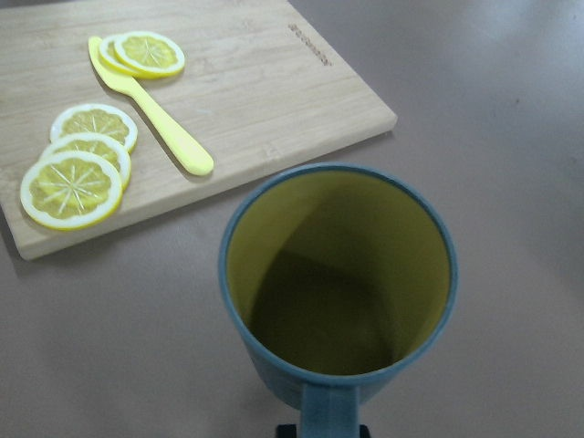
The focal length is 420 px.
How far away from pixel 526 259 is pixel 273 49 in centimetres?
30.4

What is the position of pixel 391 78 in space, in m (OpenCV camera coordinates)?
(0.109, -0.159, 0.470)

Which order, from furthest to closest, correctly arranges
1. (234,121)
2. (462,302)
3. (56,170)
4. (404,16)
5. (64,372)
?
(404,16) > (234,121) > (462,302) > (56,170) > (64,372)

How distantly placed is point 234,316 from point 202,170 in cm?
20.5

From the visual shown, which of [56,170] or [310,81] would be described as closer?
[56,170]

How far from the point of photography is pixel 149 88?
34.7 centimetres

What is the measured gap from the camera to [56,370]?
23.2cm

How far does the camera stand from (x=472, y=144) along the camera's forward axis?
437 mm

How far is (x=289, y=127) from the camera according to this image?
0.364m

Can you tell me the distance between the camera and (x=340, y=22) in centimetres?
51.2

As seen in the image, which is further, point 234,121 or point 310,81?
point 310,81

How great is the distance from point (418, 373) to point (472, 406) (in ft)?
0.131

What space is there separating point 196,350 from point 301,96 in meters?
0.245

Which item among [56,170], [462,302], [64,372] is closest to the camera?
[64,372]

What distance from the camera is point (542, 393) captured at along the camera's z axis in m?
0.295

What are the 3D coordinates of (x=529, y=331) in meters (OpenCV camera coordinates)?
(0.180, 0.084, 0.322)

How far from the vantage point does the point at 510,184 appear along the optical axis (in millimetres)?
415

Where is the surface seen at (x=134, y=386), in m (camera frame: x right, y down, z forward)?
(-0.088, 0.092, 0.237)

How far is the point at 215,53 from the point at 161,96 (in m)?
0.081

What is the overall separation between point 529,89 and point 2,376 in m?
0.598

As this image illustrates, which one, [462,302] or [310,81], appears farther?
[310,81]

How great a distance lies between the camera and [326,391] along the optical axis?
115mm

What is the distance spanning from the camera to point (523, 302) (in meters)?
0.336
